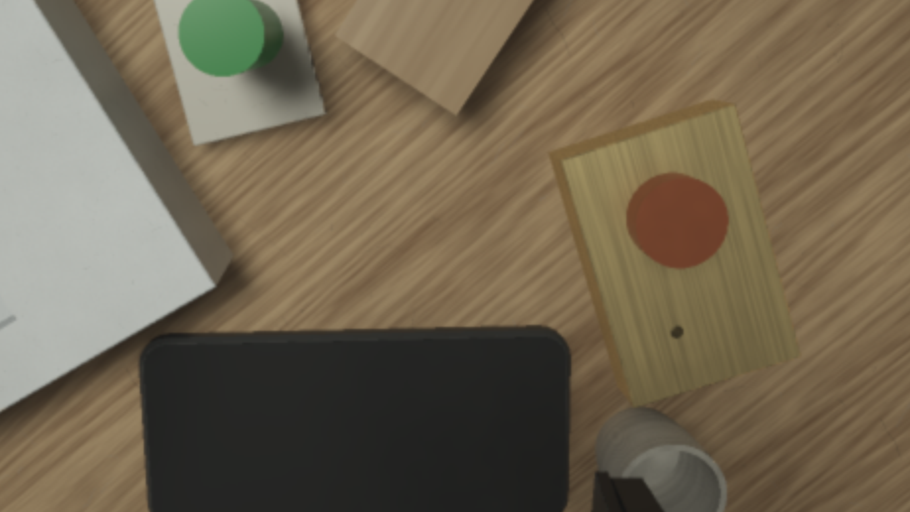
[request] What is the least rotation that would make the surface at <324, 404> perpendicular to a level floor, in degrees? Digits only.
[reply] 90
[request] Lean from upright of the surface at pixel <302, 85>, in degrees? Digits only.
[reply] 90
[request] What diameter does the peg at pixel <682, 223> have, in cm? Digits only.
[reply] 3
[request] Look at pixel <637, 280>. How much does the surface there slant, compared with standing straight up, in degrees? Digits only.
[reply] 90
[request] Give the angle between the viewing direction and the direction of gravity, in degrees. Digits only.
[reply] 15
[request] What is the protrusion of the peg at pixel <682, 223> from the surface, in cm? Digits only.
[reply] 1
